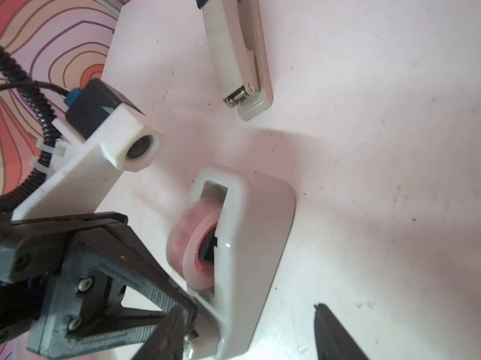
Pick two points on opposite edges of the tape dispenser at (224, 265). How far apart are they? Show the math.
Physical size ≈ 7.4 cm
Edge pixels: (166, 245), (272, 282)
Apparent size = √((272 − 166)² + (282 − 245)²) = 112 px
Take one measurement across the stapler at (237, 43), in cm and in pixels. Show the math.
Physical size ≈ 5.1 cm
Edge pixels: (208, 49), (264, 38)
Apparent size = √((264 − 208)² + (49 − 38)²) = 57 px
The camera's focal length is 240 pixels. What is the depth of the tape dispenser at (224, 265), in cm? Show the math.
Depth = focal length × physical size / apparent size = 240 × 7.4 / 112 = 15.9 cm
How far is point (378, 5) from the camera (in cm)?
15.4
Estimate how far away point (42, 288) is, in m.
0.15
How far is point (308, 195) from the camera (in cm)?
16.0
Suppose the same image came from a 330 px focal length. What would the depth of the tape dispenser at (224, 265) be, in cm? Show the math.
Depth = focal length × physical size / apparent size = 330 × 7.4 / 112 = 21.8 cm
